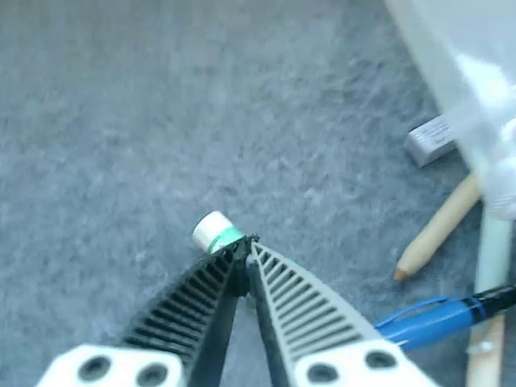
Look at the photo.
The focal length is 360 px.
**Question:** Find the distance between the grey tabletop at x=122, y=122 and the small grey eraser at x=430, y=140. Reply in plain English.
**Answer:** Best guess: 184 mm.

**Question:** Could a parallel gripper set to 60 mm close around the small grey eraser?
**Answer:** yes

**Question:** Okay, the small grey eraser versus the grey tabletop: which one's closer to the camera? Reply in plain English.
**Answer:** The small grey eraser sits closer.

